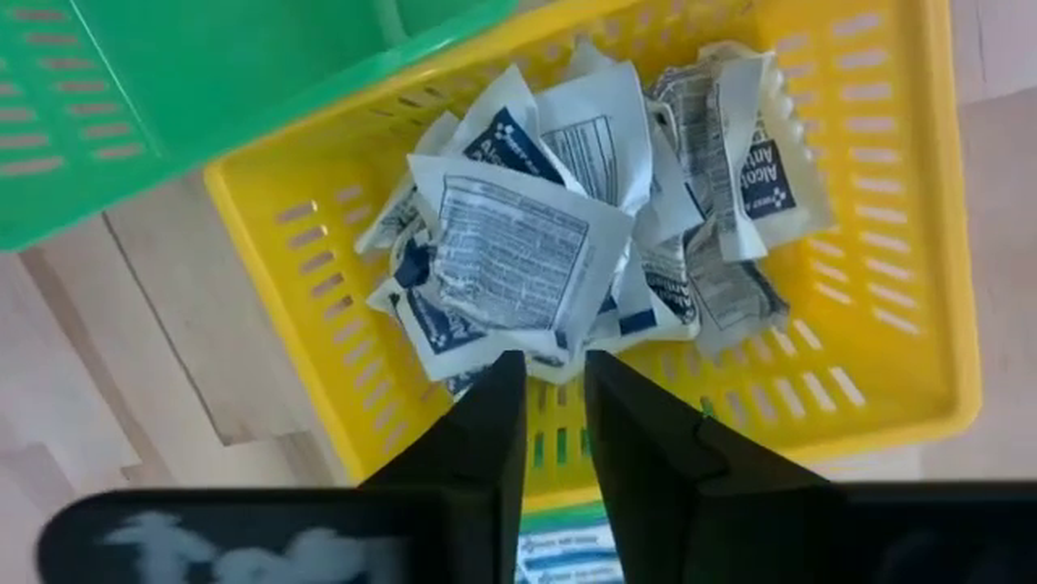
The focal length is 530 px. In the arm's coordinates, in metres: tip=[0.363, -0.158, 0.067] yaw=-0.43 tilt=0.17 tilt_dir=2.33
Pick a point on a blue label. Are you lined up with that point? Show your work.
Blue label: pixel (768, 200)
Spot straight below the gripper: (570, 348)
Offset right in the picture ≈ 0.049 m
Offset up in the picture ≈ 0.032 m
Picture right, in the arm's axes = (cos(yaw), sin(yaw)) = (cos(-0.43), sin(-0.43)) = (0.909, -0.417)
Picture up, in the arm's axes = (-sin(yaw), cos(yaw)) = (0.417, 0.909)
Move = offset right · picture right + offset up · picture up = 0.049 · (0.909, -0.417) + 0.032 · (0.417, 0.909) = (0.058, 0.009) m
Goal = tip + move = (0.363, -0.158) + (0.058, 0.009) = (0.421, -0.149) m
Distance to move = √(0.058² + 0.009²) = 0.059 m
Lined up (within 0.02 m)? 0.059 ≥ 0.02, so no
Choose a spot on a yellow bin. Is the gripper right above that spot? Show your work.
Yellow bin: pixel (840, 386)
Spot straight below the gripper: (570, 348)
Offset right in the picture ≈ 0.072 m
Offset up in the picture ≈ -0.015 m
Picture right, in the arm's axes = (cos(yaw), sin(yaw)) = (cos(-0.43), sin(-0.43)) = (0.909, -0.417)
Picture up, in the arm's axes = (-sin(yaw), cos(yaw)) = (0.417, 0.909)
Move = offset right · picture right + offset up · picture up = 0.072 · (0.909, -0.417) + (-0.015) · (0.417, 0.909) = (0.059, -0.044) m
Goal = tip + move = (0.363, -0.158) + (0.059, -0.044) = (0.422, -0.202) m
Distance to move = √(0.059² + (-0.044)²) = 0.074 m
Lined up (within 0.02 m)? 0.074 ≥ 0.02, so no
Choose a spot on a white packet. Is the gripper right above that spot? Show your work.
White packet: pixel (530, 242)
Spot straight below the gripper: (570, 348)
Offset right in the picture ≈ -0.010 m
Offset up in the picture ≈ 0.024 m
Picture right, in the arm's axes = (cos(yaw), sin(yaw)) = (cos(-0.43), sin(-0.43)) = (0.909, -0.417)
Picture up, in the arm's axes = (-sin(yaw), cos(yaw)) = (0.417, 0.909)
Move = offset right · picture right + offset up · picture up = -0.010 · (0.909, -0.417) + 0.024 · (0.417, 0.909) = (0.001, 0.026) m
Goal = tip + move = (0.363, -0.158) + (0.001, 0.026) = (0.364, -0.132) m
Distance to move = √(0.001² + 0.026²) = 0.026 m
Lined up (within 0.02 m)? 0.026 ≥ 0.02, so no
